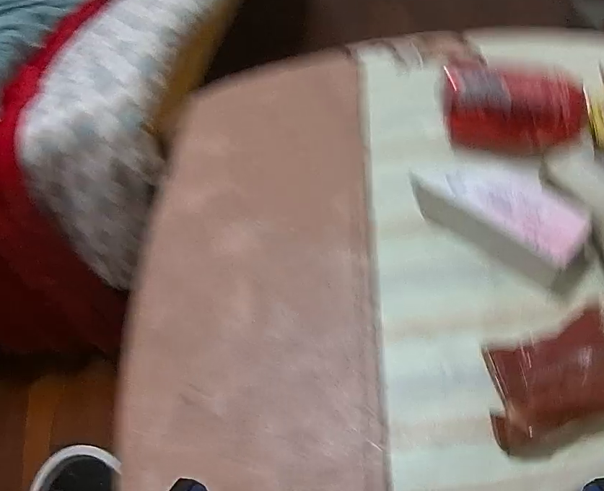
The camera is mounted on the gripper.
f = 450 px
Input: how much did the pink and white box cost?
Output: I can't tell its price from a photo.
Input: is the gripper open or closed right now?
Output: Looks open, tips wide apart
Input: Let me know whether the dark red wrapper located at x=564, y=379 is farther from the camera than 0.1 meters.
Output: Yes.
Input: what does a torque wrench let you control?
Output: It lets you tighten a bolt to a set torque.
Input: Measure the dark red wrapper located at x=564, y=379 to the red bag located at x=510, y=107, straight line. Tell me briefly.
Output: Looks like 0.197 meters.
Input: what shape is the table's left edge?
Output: It's gently curved, rounding off toward the top.
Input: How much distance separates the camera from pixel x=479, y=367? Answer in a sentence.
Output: The camera is 0.226 meters from pixel x=479, y=367.
